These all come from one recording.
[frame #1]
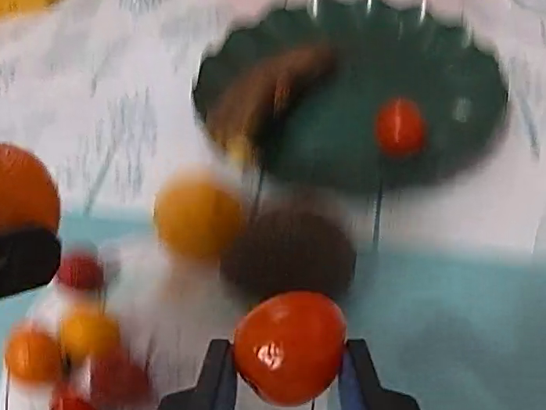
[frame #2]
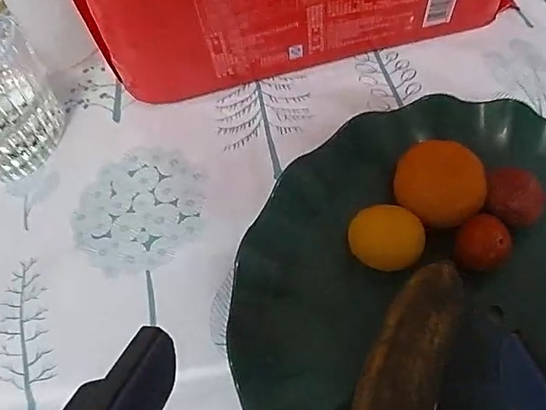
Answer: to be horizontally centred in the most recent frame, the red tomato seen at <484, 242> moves left.
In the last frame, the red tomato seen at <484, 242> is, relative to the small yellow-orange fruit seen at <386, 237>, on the right.
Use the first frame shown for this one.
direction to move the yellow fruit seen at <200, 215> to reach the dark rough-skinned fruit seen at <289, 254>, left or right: right
